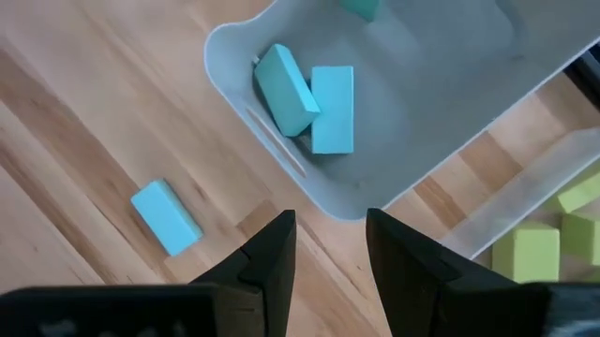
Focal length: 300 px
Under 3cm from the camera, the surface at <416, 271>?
no
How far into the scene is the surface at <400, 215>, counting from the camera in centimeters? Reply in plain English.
24.9cm.
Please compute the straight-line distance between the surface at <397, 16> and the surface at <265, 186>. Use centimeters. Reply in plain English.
The distance is about 17.1cm.
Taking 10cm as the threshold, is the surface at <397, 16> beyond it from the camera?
yes
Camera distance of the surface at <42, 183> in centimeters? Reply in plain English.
I'd say 27.4cm.
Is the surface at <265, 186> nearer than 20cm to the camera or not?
no
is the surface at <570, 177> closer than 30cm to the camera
yes
